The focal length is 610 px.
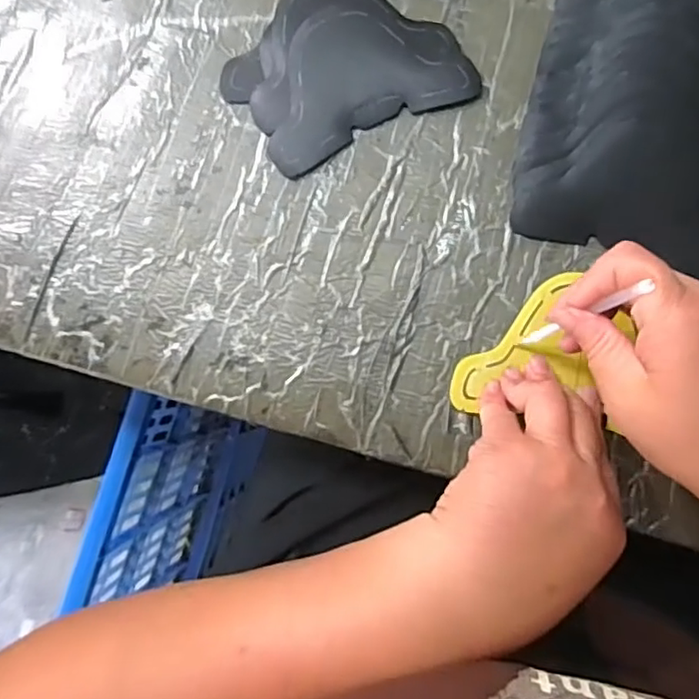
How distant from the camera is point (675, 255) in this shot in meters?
0.334

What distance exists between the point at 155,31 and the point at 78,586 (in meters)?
0.424

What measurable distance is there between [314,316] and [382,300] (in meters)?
0.040

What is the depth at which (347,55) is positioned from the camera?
35.9 centimetres

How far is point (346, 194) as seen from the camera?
0.365 meters

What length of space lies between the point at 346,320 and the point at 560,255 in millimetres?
131

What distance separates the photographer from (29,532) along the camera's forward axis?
0.759 metres

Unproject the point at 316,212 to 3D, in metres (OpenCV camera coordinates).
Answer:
(-0.018, -0.086, 0.366)

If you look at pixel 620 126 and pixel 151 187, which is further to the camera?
pixel 151 187

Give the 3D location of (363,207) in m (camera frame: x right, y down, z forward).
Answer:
(0.011, -0.089, 0.363)

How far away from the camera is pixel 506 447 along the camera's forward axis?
28.3 cm

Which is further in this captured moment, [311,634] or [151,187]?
[151,187]

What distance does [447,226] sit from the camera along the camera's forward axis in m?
0.357

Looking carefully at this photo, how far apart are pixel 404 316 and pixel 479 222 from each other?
72mm

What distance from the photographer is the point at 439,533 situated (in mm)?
284

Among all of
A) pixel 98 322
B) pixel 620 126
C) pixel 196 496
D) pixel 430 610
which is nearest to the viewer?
pixel 430 610

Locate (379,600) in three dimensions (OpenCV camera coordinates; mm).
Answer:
(16, 100, 280)

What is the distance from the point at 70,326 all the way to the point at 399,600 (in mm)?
237

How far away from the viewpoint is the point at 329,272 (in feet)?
1.191

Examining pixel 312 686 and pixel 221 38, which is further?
pixel 221 38

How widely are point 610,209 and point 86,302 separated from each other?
0.310m

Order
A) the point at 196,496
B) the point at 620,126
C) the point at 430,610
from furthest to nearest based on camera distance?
the point at 196,496 → the point at 620,126 → the point at 430,610

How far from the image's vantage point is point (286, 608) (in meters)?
0.290
